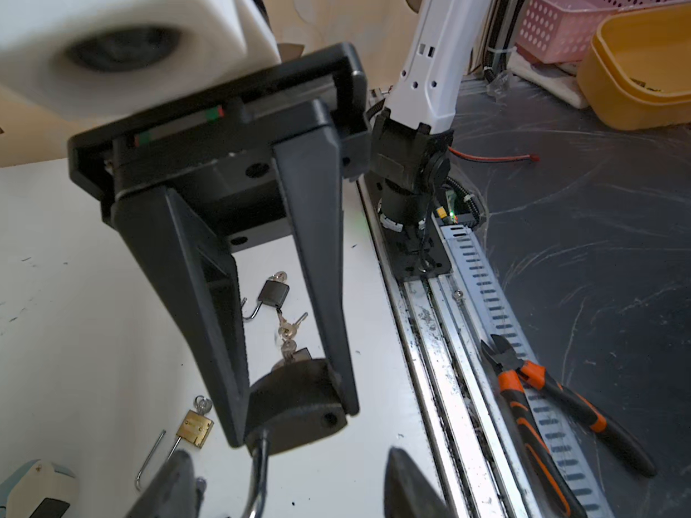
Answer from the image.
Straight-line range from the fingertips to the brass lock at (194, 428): 32 centimetres.
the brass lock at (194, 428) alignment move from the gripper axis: Left by 10 centimetres, then down by 22 centimetres.
